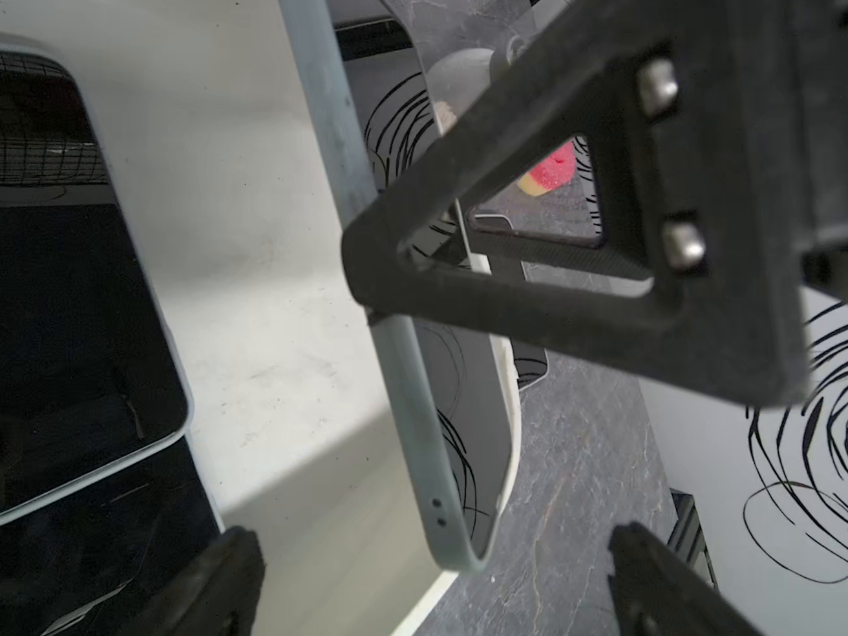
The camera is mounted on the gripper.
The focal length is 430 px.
For alignment with the phone at <339, 127>, how should the TCP move across and up or down in its own frame in cm? Number only. Use signs: + is right and up.
Answer:
[-2.1, +7.6]
How far forward is the phone at <339, 127>, measured from the fingertips along where the gripper points in cm? Number only.
Answer:
4.3
